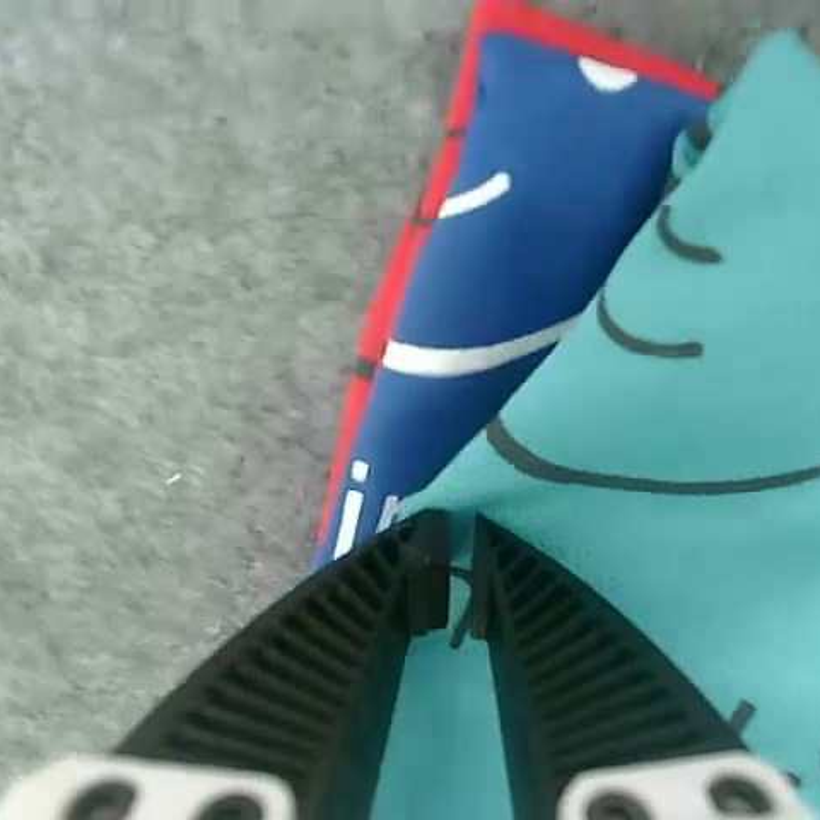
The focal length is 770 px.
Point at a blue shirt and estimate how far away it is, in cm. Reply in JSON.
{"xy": [523, 257], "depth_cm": 11.7}
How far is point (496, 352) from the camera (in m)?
0.123
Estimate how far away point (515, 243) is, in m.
0.116
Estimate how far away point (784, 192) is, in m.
0.113
